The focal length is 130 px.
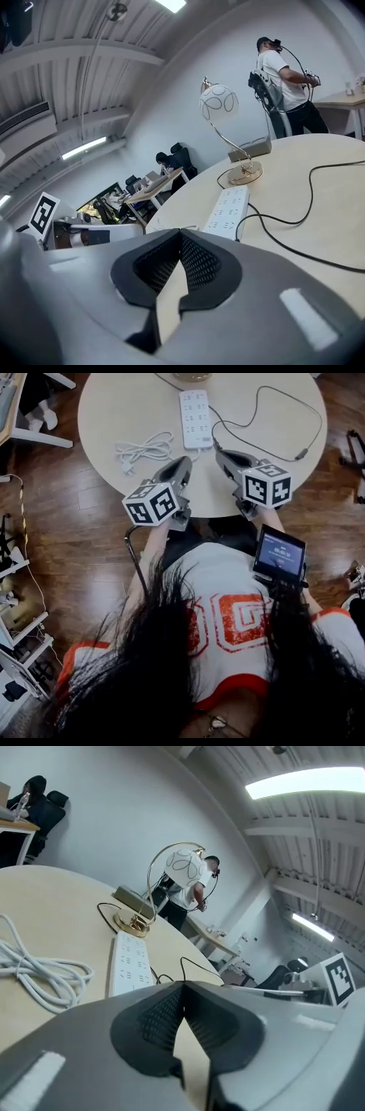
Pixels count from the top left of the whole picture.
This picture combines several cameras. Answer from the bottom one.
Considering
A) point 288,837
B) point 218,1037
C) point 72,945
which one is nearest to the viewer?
point 218,1037

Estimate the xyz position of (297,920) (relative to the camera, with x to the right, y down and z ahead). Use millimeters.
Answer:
(3139, -198, 2706)

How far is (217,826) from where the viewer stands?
1.724 m

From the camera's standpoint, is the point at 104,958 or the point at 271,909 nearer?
the point at 104,958

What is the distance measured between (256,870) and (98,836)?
324.0 cm

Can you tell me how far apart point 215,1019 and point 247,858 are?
10.068 ft

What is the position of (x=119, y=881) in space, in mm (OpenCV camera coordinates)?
(-894, -660, 1606)

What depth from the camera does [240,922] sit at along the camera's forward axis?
285.8cm

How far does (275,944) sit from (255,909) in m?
2.790

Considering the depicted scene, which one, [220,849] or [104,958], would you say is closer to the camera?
[104,958]

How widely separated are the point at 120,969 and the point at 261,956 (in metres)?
5.451

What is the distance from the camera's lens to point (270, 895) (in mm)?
2936

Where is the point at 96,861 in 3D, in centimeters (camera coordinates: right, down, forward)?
(-113.0, -85.7, 135.1)

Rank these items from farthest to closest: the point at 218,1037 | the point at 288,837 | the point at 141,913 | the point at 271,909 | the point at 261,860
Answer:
1. the point at 271,909
2. the point at 261,860
3. the point at 288,837
4. the point at 141,913
5. the point at 218,1037

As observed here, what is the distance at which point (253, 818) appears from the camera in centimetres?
170.8

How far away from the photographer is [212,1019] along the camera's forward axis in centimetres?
7.3

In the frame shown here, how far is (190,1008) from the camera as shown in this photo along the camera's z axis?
99mm

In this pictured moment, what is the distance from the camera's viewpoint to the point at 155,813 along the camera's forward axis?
1.319 m

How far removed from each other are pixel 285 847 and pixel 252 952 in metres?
3.433

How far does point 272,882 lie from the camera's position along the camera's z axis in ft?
9.071

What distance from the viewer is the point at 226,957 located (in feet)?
10.771

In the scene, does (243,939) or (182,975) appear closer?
(182,975)

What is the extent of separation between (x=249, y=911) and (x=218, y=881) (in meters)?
1.164
